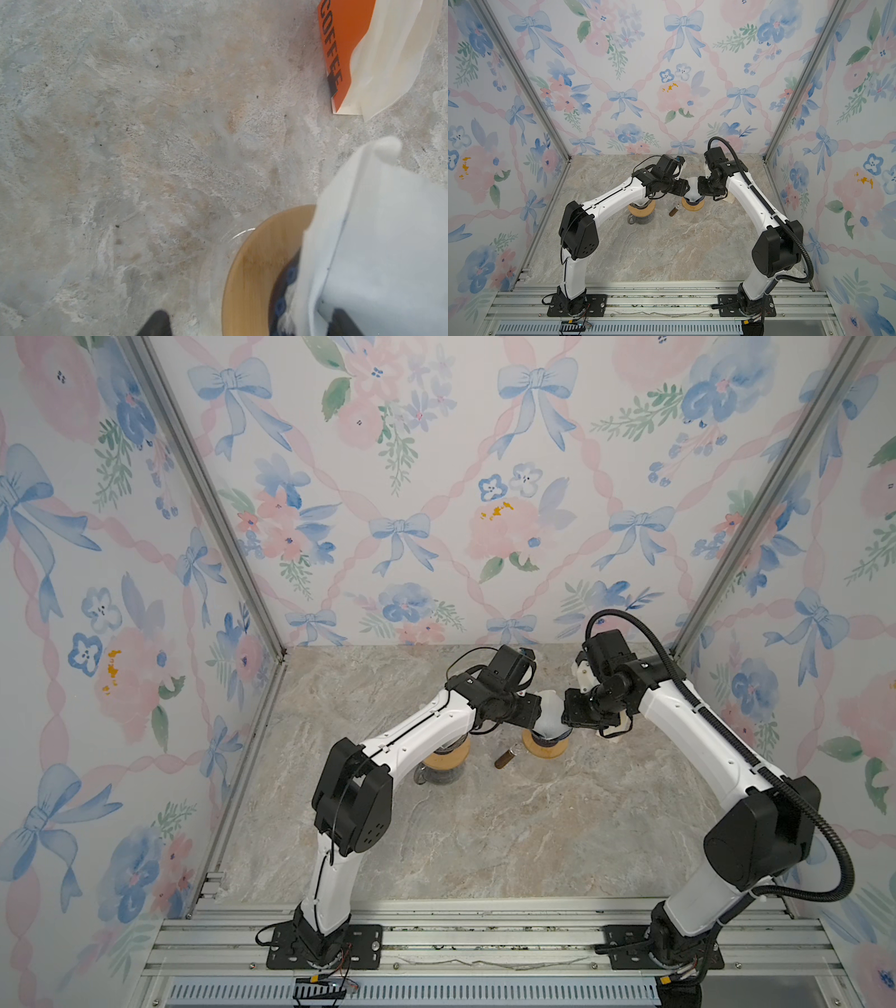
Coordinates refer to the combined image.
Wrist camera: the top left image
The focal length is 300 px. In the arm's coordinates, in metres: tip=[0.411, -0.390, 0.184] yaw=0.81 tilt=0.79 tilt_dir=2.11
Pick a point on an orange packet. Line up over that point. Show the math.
Orange packet: pixel (349, 17)
Going straight down, the gripper lands at: (219, 301)
Gap right in the image ≈ 0.128 m
Gap up in the image ≈ 0.215 m
Image right, in the arm's axes = (cos(yaw), sin(yaw)) = (cos(0.81), sin(0.81)) = (0.689, 0.724)
Image up, in the arm's axes = (-sin(yaw), cos(yaw)) = (-0.724, 0.689)
Move = gap right × image right + gap up × image up = 0.128 × (0.689, 0.724) + 0.215 × (-0.724, 0.689) = (-0.067, 0.241) m
Target = tip + move = (0.411, -0.390) + (-0.067, 0.241) = (0.344, -0.149) m
Distance to move = √((-0.067)² + 0.241²) = 0.250 m
Lined up before moving (within 0.02 m)? 0.250 ≥ 0.02, so no
